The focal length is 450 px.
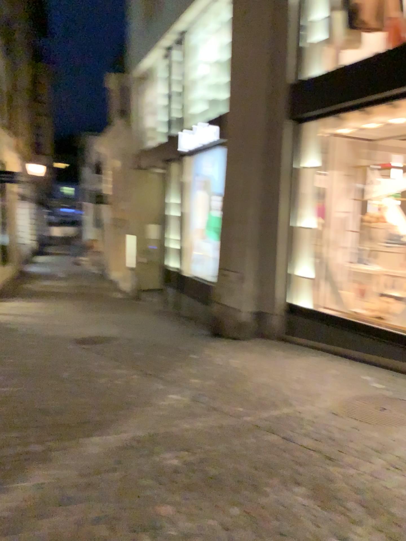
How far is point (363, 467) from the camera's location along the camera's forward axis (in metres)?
2.72

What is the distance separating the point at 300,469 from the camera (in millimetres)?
2662

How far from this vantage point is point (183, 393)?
409 cm

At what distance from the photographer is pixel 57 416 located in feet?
11.5

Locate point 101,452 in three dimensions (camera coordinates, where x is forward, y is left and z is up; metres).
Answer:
(2.87, 0.64, -1.19)

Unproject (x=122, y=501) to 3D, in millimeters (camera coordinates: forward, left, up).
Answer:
(2299, 406, -1206)

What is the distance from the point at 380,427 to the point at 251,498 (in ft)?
4.67

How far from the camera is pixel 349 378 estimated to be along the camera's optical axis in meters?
4.38

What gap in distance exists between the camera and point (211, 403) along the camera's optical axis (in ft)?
12.5

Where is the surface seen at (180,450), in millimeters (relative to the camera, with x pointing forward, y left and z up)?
(2902, 144, -1196)

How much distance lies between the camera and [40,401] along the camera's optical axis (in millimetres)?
3842

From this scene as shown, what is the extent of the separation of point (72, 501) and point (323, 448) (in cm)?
160

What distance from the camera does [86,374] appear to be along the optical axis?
470 cm

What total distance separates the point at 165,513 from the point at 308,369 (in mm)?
2799

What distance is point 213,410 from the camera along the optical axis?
12.0 ft
